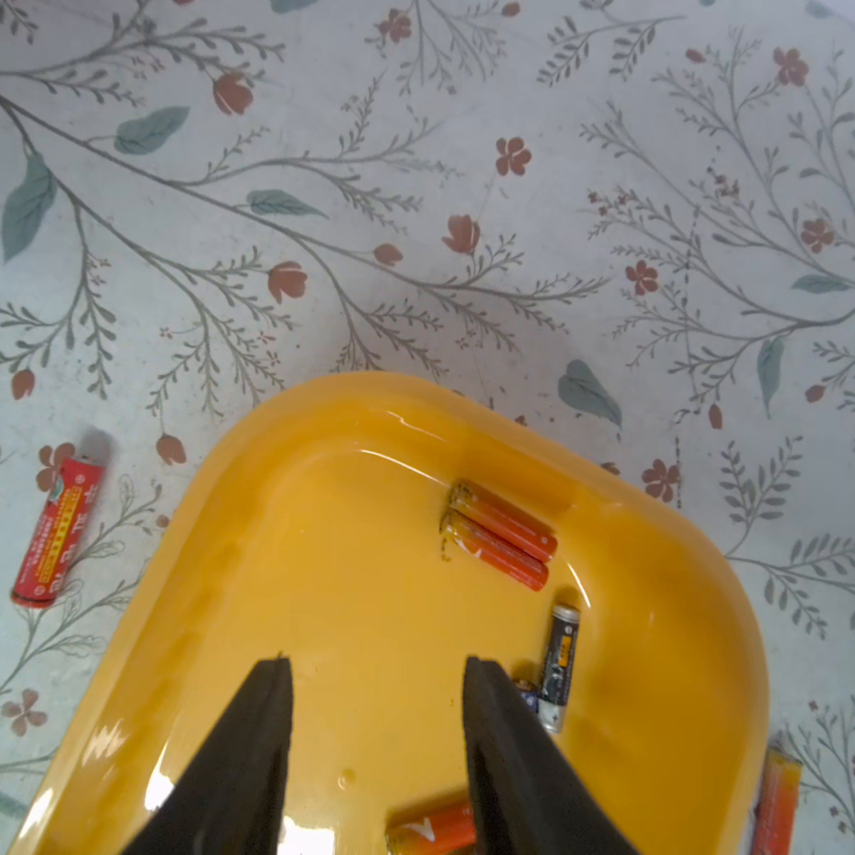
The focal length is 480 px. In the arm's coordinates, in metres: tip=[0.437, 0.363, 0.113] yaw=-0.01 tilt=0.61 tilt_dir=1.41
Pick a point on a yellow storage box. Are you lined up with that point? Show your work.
Yellow storage box: at (333, 564)
Where the gripper would land if it went straight down: (354, 596)
Offset right in the picture ≈ -0.008 m
Offset up in the picture ≈ 0.011 m
Picture right, in the arm's axes = (cos(yaw), sin(yaw)) = (cos(-0.01), sin(-0.01)) = (1.000, -0.010)
Picture up, in the arm's axes = (-sin(yaw), cos(yaw)) = (0.010, 1.000)
Move = offset right × picture right + offset up × picture up = -0.008 × (1.000, -0.010) + 0.011 × (0.010, 1.000) = (-0.008, 0.011) m
Goal = tip + move = (0.437, 0.363) + (-0.008, 0.011) = (0.429, 0.374) m
Length of the move = √((-0.008)² + 0.011²) = 0.014 m
Lined up (within 0.02 m)? 0.014 < 0.02, so yes
